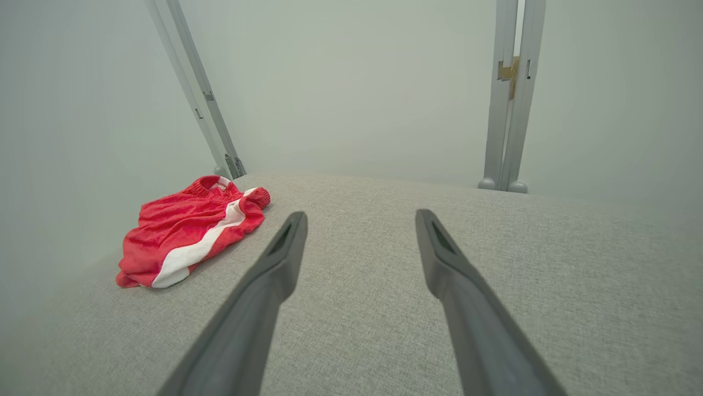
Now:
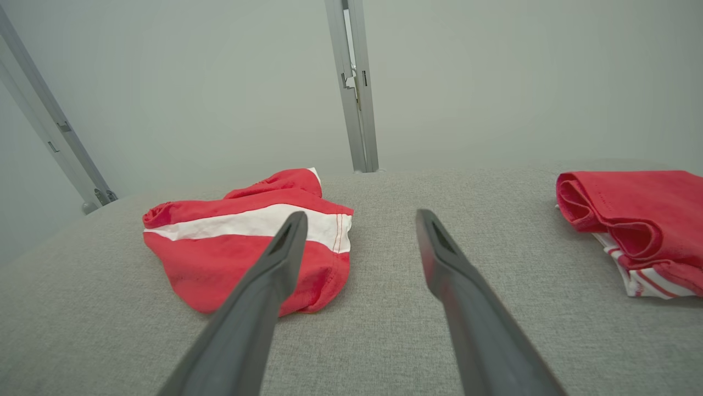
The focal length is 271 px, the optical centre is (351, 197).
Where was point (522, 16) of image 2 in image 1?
out of view
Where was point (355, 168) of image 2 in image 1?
[485, 174]
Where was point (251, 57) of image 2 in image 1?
[392, 38]
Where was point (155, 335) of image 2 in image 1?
[295, 369]
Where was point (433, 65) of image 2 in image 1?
[635, 60]
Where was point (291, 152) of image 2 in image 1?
[413, 146]
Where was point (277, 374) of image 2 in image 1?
out of view
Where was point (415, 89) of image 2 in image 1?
[599, 89]
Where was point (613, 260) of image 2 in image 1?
out of view
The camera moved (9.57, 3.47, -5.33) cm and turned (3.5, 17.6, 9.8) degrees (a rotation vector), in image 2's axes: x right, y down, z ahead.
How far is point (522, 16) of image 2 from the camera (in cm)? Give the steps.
In image 1: out of view, so can't triangulate
Depth ≈ 54.3 cm
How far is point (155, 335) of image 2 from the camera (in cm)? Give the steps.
In image 1: (295, 369)
Lens distortion: small
With the camera's turn undone = (295, 369) rotated by (-3.5, -17.6, -9.8) degrees = (233, 429)
Shift in y = 429 - 335 = 94 px
Pixels from centre = 429 - 197 = 232 px
Depth = (focal length × move down - pixels from centre × move ahead) / shift = (271 × 3.47 - 232 × (-5.33)) / 94 = (940.37 - (-1236.56)) / 94 = 2176.93 / 94 = 23.2 cm
